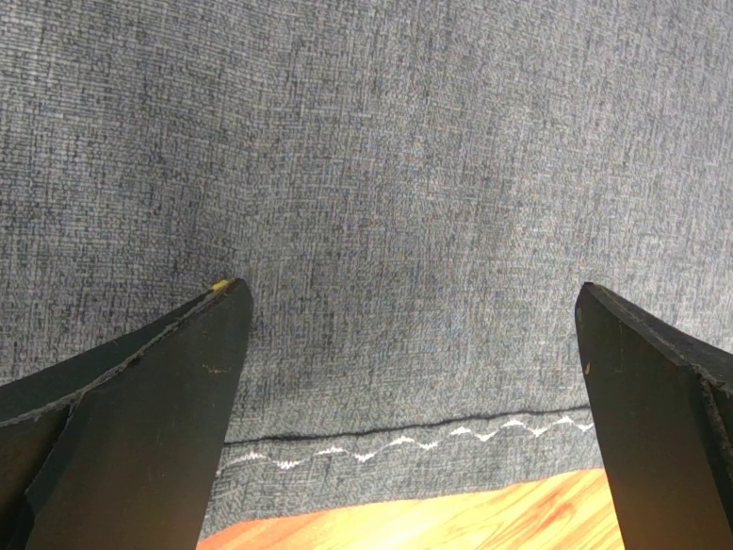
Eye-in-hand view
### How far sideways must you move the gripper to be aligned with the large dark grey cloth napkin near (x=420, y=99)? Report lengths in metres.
0.002 m right

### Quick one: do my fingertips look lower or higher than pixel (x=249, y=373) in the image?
higher

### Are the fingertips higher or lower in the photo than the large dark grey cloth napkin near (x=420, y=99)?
lower

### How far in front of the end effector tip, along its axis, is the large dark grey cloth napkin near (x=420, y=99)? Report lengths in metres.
0.056 m

